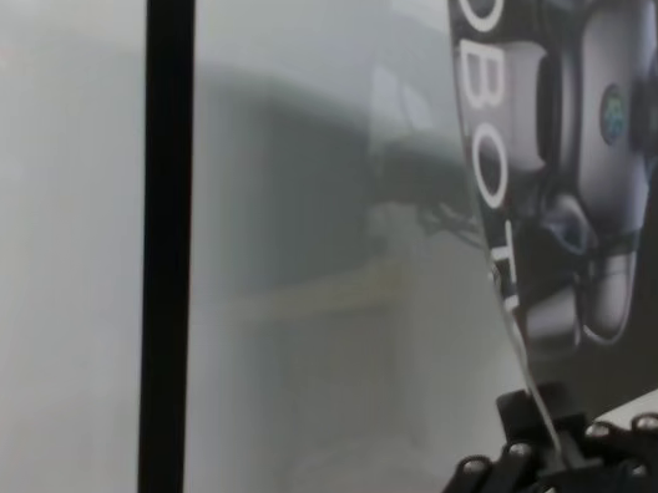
Query: i need the depth for pixel (x=378, y=242)
Result: 27.8 cm
Query: Say which is more distant from the camera: pixel (x=155, y=199) or pixel (x=267, y=376).
Result: pixel (x=267, y=376)
Query: For this image, determine the depth of pixel (x=206, y=222).
Result: 22.0 cm
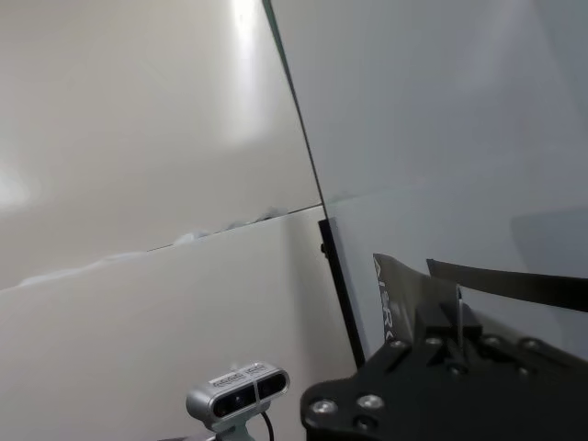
Query: i need the depth for pixel (x=197, y=376)
Result: 109.8 cm
Query: Say which is more distant from the camera: pixel (x=209, y=126) or pixel (x=28, y=299).
Result: pixel (x=209, y=126)
Query: For this image, determine the depth of pixel (x=211, y=62).
Result: 137.2 cm
